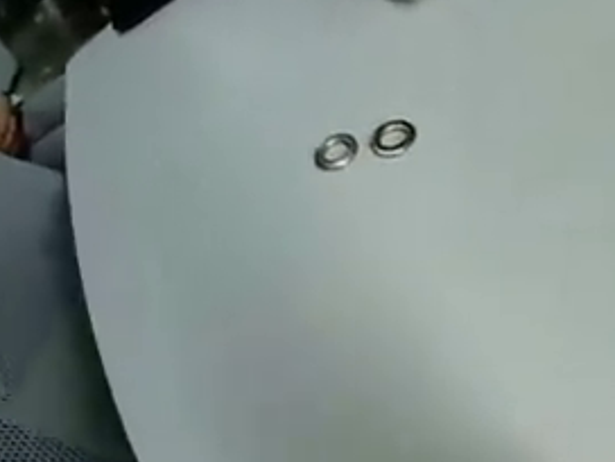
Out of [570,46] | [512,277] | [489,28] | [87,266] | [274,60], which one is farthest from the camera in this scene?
[274,60]

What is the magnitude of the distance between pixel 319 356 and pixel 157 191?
0.465 ft

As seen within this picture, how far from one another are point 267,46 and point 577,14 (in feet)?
0.58

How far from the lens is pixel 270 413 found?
0.15 m

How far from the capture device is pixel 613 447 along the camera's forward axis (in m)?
0.10

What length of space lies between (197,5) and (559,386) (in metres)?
0.41

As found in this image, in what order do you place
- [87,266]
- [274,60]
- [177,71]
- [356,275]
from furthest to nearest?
[177,71] → [274,60] → [87,266] → [356,275]

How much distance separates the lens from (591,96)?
0.17m

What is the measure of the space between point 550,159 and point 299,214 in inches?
3.85

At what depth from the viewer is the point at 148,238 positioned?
23.0 cm

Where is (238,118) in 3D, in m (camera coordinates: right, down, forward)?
(-0.040, -0.059, 0.250)

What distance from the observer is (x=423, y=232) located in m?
0.16

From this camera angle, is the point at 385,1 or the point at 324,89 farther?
the point at 385,1

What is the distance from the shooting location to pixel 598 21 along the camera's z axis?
0.19m

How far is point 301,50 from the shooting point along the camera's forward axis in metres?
0.26

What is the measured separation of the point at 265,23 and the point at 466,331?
255 mm

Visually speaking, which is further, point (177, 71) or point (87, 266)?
point (177, 71)

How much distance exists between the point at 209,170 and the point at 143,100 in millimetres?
130

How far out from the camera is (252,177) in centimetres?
21.7

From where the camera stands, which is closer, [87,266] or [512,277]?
[512,277]

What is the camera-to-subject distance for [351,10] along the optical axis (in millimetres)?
272

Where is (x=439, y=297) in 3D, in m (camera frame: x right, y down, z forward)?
(0.042, 0.021, 0.147)

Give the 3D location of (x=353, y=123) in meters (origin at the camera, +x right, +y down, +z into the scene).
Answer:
(0.018, -0.047, 0.209)
